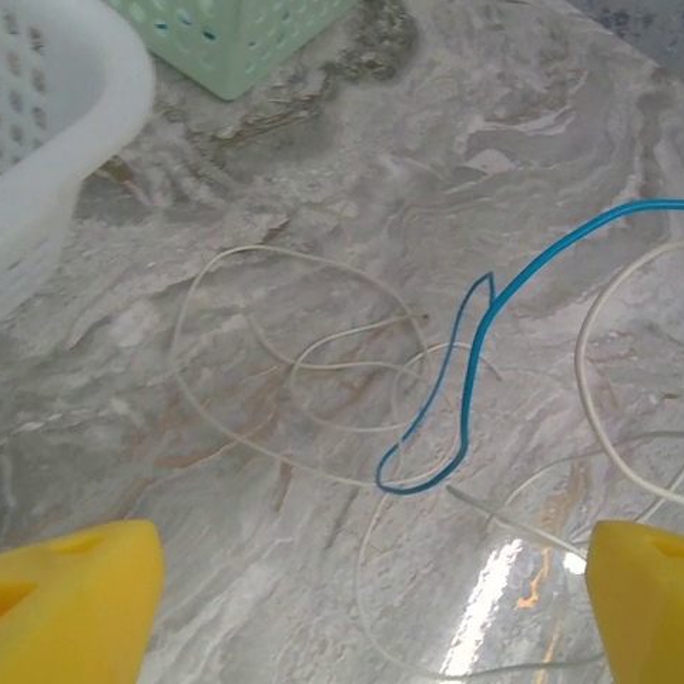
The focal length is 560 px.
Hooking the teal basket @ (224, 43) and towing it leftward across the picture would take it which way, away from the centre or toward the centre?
away from the centre
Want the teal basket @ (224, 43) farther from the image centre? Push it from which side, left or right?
right
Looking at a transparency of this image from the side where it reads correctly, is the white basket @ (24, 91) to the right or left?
left
